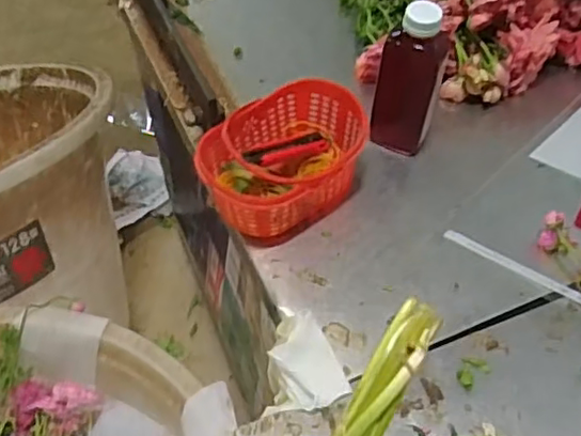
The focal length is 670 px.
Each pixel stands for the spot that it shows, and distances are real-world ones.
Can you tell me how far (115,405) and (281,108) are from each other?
541 millimetres

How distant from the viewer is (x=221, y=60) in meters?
0.969

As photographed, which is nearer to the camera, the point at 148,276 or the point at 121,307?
the point at 121,307

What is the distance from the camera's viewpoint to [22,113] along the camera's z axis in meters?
1.440

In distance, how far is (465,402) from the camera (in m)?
0.663

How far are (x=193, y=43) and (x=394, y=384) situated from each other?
0.796 m

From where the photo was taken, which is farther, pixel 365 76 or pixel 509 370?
pixel 365 76

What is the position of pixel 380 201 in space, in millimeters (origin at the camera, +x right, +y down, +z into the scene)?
(110, -20, 820)

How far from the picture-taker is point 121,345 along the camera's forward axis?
3.012 ft

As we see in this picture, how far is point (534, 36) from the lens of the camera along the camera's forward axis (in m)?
0.916

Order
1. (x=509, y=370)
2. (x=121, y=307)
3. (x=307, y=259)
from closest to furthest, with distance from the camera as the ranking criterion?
1. (x=509, y=370)
2. (x=307, y=259)
3. (x=121, y=307)

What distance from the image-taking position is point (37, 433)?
1.037 metres

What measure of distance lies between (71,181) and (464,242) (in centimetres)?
61.9

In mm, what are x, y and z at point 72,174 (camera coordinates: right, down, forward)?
(-348, -69, 1052)

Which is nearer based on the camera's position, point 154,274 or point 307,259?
point 307,259

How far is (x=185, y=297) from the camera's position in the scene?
1.623 meters

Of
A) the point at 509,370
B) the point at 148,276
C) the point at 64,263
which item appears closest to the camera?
the point at 509,370

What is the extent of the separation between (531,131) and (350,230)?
30.3 cm

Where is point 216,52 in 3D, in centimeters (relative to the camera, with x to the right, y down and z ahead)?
(-10.9, -24.3, 98.0)

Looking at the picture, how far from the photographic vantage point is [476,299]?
29.03 inches

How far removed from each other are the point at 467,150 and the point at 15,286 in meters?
0.692

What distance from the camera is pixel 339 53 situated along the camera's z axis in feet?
3.172

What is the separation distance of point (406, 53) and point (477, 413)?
1.300 feet
